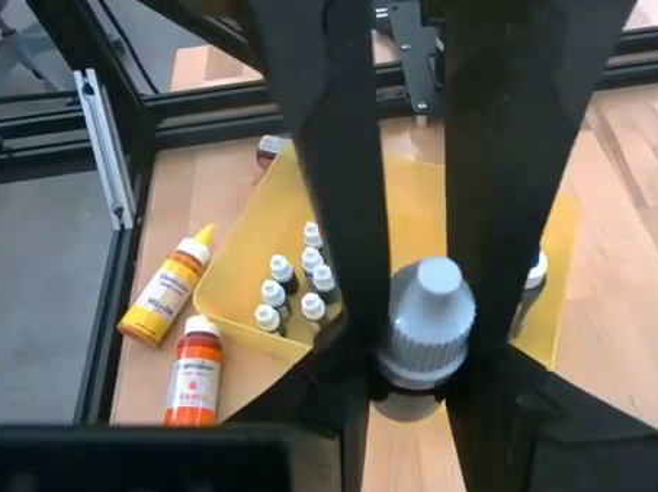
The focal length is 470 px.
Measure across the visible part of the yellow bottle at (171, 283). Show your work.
Real size ≈ 12.2 cm
Edges: (135, 338), (211, 225)
Apparent size = √((211 − 135)² + (338 − 225)²) = 136 px
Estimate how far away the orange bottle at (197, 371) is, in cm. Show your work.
Real size ≈ 3.2 cm
Edges: (174, 369), (219, 374)
Apparent size = √((219 − 174)² + (374 − 369)²) = 45 px
Depth = focal length × real size ÷ apparent size = 470 × 3.2 ÷ 45 = 33.4 cm
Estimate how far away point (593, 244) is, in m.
0.417
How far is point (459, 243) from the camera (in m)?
0.084
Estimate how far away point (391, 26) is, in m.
0.593
